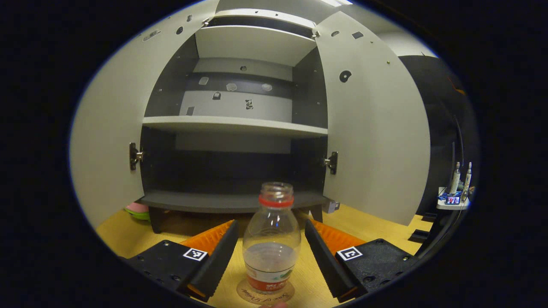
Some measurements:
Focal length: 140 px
What's the range from the camera to point x=346, y=116? Looking through the camera, point x=346, y=116 is about 27.4 cm away.
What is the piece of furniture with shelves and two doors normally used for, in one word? Storage
Please compute the straight-line distance between point x=206, y=98 and the pale wood-grain worktop at pixel x=372, y=224. The actual distance between point x=206, y=98 and the pale wood-grain worktop at pixel x=372, y=224 is close to 92.2 cm.
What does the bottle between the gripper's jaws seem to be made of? It seems to be made of clear plastic.
Give me the depth of the pale wood-grain worktop at pixel x=372, y=224. The camera is separated from the pale wood-grain worktop at pixel x=372, y=224 by 39.0 cm.
Point x=233, y=135 is how far from the camera? By my estimate, point x=233, y=135 is 50.7 cm from the camera.
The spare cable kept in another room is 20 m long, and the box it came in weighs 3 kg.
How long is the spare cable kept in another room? The spare cable is 20 m long.
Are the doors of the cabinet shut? No, they're open.
